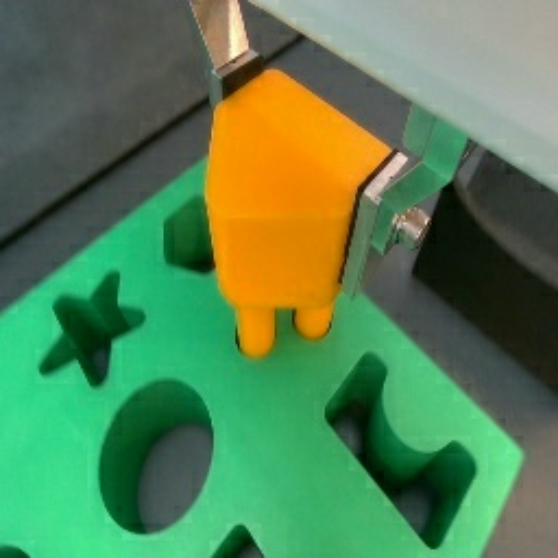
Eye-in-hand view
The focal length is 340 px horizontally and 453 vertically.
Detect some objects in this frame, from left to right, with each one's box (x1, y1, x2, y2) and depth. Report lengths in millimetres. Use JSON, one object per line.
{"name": "green shape sorting board", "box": [0, 163, 523, 558], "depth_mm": 204}
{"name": "black object", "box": [414, 185, 558, 388], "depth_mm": 231}

